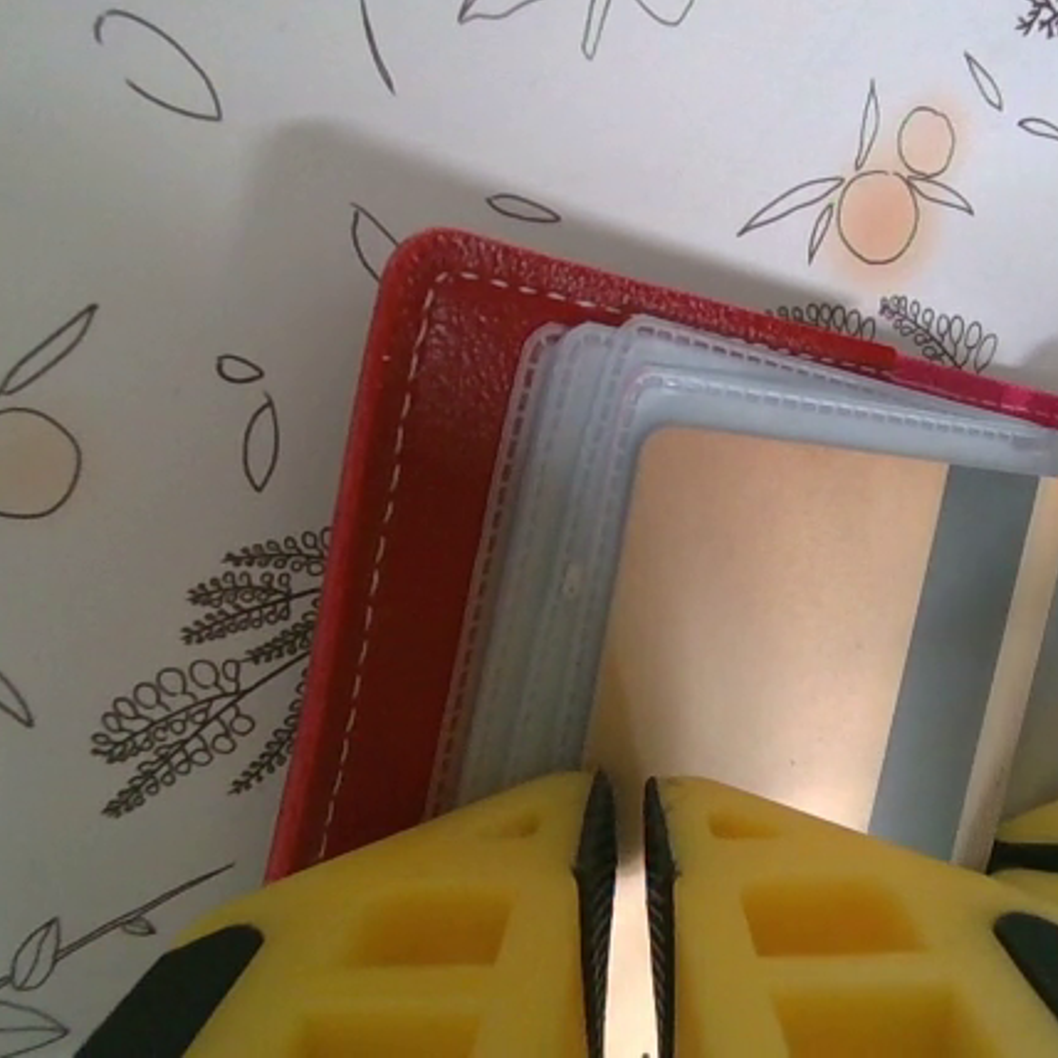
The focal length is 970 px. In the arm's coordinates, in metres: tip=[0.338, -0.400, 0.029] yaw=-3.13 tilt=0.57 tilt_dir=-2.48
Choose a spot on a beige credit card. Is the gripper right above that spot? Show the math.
Beige credit card: pixel (774, 616)
Spot straight below the gripper: (624, 815)
Error right in the image ≈ 0.015 m
Error up in the image ≈ 0.019 m
Image right, in the arm's axes = (cos(yaw), sin(yaw)) = (cos(-3.13), sin(-3.13)) = (-1.000, -0.012)
Image up, in the arm's axes = (-sin(yaw), cos(yaw)) = (0.012, -1.000)
Move = error right · image right + error up · image up = 0.015 · (-1.000, -0.012) + 0.019 · (0.012, -1.000) = (-0.015, -0.019) m
Target = tip + move = (0.338, -0.400) + (-0.015, -0.019) = (0.323, -0.419) m
Length of the move = √((-0.015)² + (-0.019)²) = 0.024 m
Lined up (within 0.02 m)? 0.024 ≥ 0.02, so no
